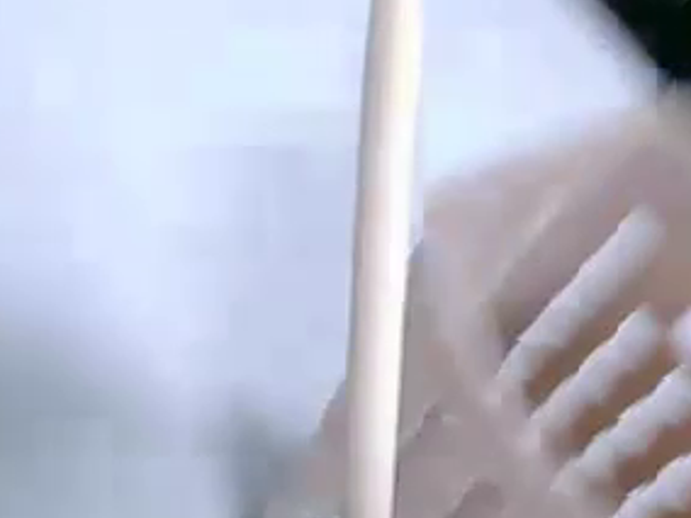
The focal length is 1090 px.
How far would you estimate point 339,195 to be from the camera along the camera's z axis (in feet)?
1.264

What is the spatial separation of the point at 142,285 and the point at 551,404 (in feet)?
0.433

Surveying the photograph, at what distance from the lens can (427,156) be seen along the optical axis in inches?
15.90

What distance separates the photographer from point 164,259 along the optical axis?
1.153 ft

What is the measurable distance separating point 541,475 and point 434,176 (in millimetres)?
208

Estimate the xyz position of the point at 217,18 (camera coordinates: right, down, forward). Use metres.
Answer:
(-0.045, -0.085, 0.409)

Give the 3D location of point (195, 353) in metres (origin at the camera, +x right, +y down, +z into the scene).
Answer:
(-0.046, 0.029, 0.338)

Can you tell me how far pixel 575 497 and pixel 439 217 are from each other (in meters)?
0.066

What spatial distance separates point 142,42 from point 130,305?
0.102 meters

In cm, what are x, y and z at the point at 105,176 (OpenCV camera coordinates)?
(-7.6, -2.6, 36.0)

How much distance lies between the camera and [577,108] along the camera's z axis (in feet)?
1.448

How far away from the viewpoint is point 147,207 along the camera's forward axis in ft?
1.177

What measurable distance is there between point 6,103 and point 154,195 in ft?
0.175

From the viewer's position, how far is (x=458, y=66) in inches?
17.05

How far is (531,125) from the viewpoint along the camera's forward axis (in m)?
0.428

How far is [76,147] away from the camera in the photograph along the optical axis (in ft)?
1.187

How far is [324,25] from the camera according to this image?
427 mm
